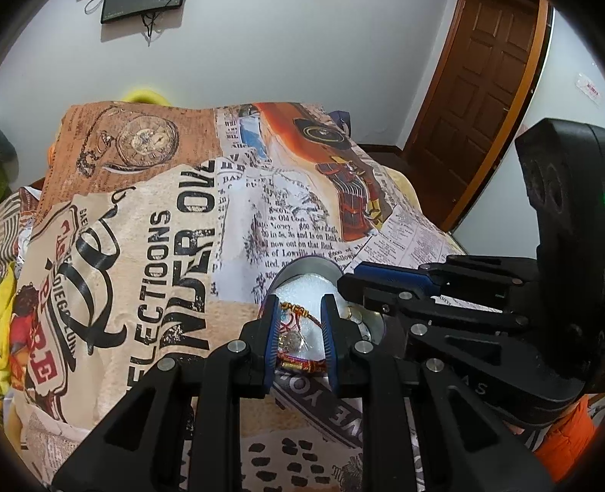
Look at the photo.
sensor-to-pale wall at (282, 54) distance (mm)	969
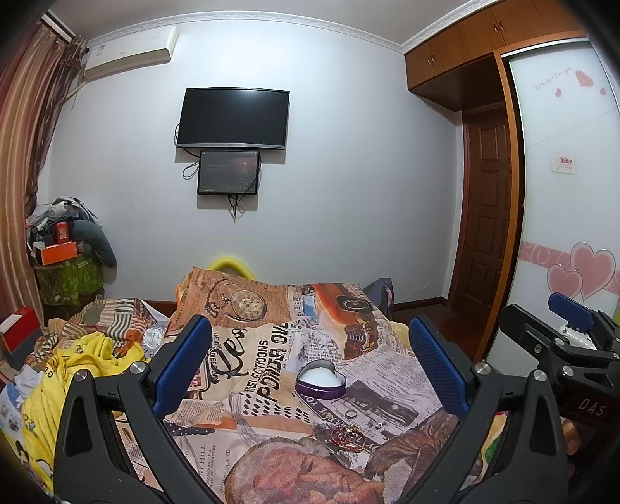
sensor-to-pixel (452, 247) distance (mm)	2112
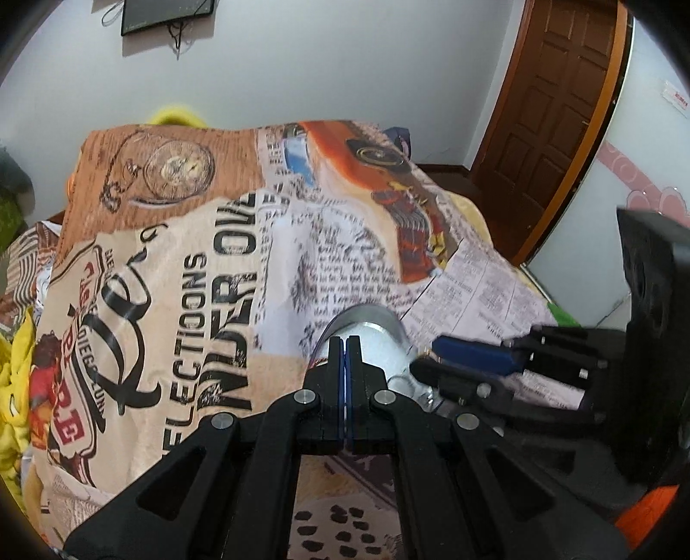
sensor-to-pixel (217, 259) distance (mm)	220
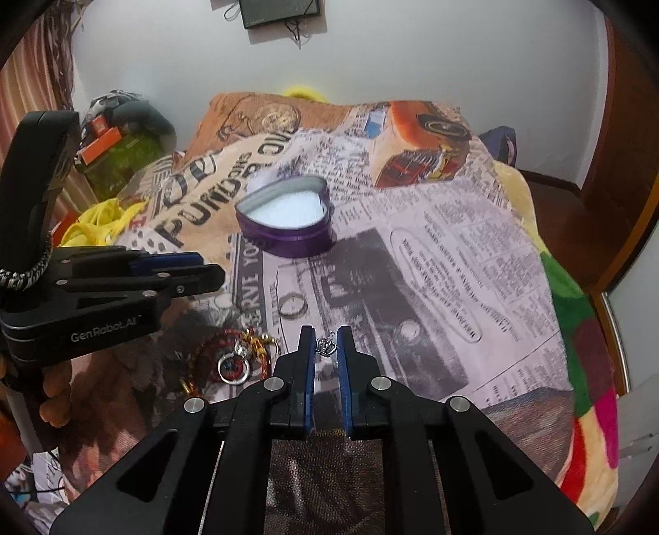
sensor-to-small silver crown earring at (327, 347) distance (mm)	154
